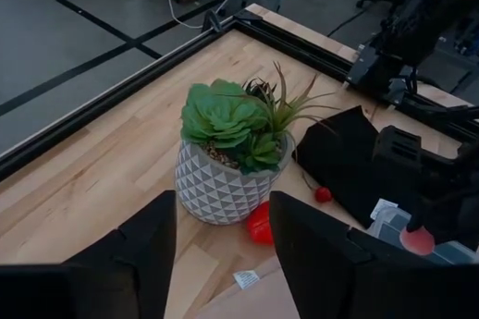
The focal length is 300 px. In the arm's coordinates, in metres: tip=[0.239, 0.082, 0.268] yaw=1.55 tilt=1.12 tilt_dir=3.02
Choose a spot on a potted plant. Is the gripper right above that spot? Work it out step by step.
Potted plant: at (232, 162)
Spot straight below the gripper: below the image
Error right in the image: about 0.058 m
Error up in the image: about 0.163 m
Image right, in the arm's axes = (cos(yaw), sin(yaw)) = (cos(1.55), sin(1.55)) = (0.021, 1.000)
Image up, in the arm's axes = (-sin(yaw), cos(yaw)) = (-1.000, 0.021)
Move = error right * image right + error up * image up = 0.058 * (0.021, 1.000) + 0.163 * (-1.000, 0.021) = (-0.162, 0.061) m
New position = tip + move = (0.239, 0.082) + (-0.162, 0.061) = (0.077, 0.143) m
Length of the move = sqrt((-0.162)^2 + 0.061^2) = 0.173 m
Lined up (within 0.02 m)? 0.173 >= 0.02, so no
